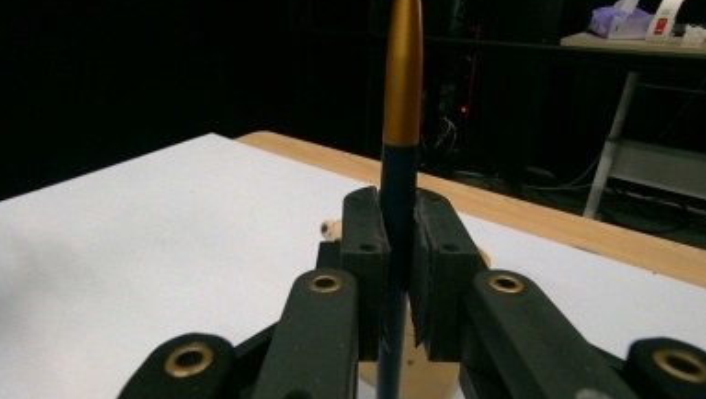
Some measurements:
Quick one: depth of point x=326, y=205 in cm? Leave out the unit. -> 42.8
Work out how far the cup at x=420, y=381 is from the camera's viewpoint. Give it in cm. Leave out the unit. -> 20.2
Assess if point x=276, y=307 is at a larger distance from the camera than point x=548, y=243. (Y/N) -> N
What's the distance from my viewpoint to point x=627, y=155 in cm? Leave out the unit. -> 139.3
